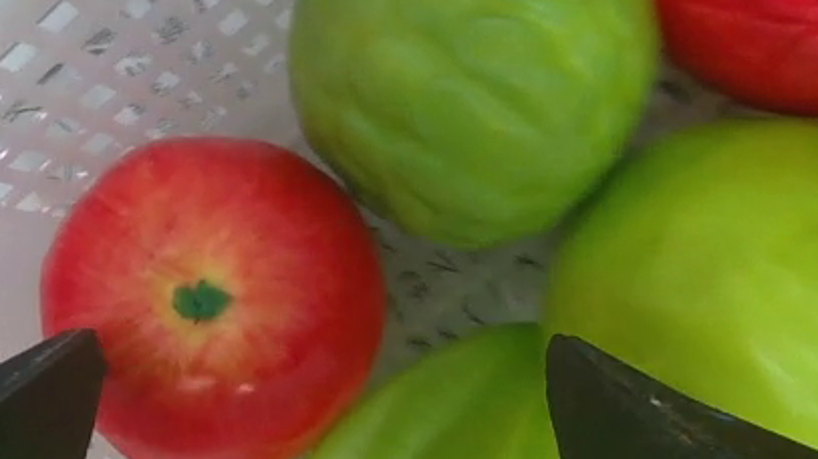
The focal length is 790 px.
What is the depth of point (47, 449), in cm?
12.4
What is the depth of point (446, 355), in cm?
18.7
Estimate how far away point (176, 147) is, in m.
0.164
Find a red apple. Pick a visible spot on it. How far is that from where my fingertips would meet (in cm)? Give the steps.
Where the fingertips would meet: at (321, 354), depth ≈ 14.9 cm
Red apple: at (214, 300), depth ≈ 15.1 cm
Forward = object depth - fingertip depth = 15.1 - 14.9 = 0.2 cm
Right of the fingertips ≈ -2.0 cm
Down from the fingertips ≈ -1.0 cm
Distance = √(forward² + right² + down²) = √(0.2² + (-2.0)² + (-1.0)²) = 2.2 cm
